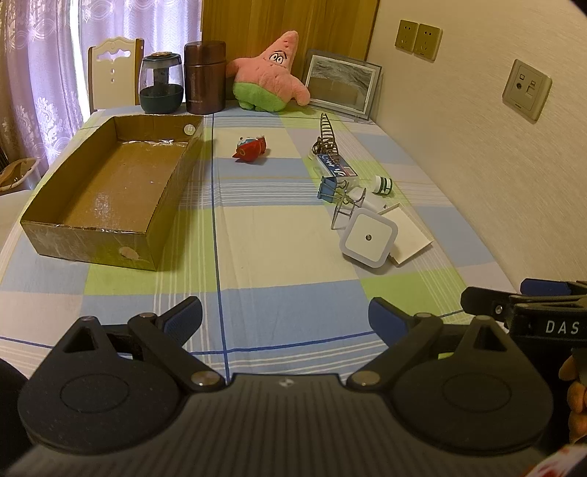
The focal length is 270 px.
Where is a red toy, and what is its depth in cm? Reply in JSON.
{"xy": [251, 149], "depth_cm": 47.6}
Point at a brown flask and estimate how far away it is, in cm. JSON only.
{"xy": [204, 77], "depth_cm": 58.6}
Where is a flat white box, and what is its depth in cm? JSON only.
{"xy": [411, 235], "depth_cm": 39.1}
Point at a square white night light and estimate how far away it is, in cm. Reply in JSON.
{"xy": [368, 237], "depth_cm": 33.6}
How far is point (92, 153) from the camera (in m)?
0.41
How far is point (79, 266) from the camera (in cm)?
28.5
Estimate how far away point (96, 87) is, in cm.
103.5
